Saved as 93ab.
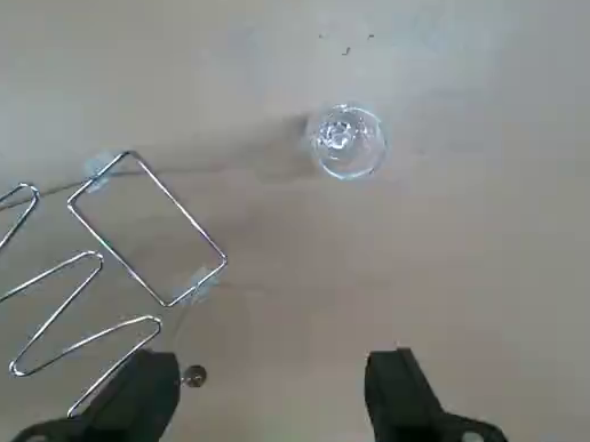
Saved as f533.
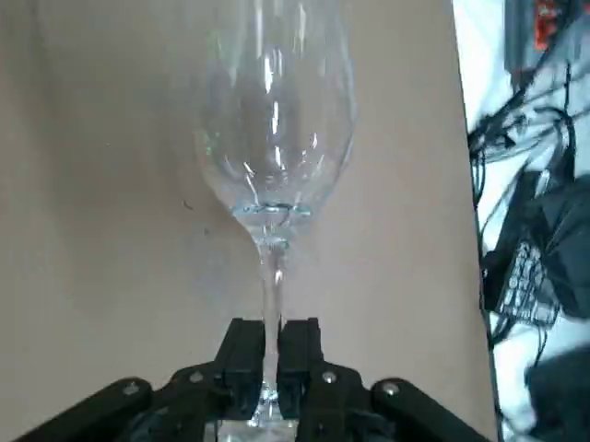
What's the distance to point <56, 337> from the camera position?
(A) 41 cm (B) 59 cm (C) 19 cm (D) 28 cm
(A) 41 cm
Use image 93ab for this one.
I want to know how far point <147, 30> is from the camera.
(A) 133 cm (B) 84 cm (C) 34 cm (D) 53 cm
(D) 53 cm
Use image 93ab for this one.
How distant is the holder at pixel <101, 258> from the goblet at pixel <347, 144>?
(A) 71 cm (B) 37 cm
(B) 37 cm
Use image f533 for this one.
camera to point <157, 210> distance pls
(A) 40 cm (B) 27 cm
(A) 40 cm
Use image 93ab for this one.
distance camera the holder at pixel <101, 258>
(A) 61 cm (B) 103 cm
(A) 61 cm
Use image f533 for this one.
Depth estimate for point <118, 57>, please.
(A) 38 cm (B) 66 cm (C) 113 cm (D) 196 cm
(A) 38 cm
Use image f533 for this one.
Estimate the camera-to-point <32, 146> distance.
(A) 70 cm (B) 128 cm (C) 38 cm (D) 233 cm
(C) 38 cm
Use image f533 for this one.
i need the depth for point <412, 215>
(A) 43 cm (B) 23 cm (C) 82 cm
(A) 43 cm
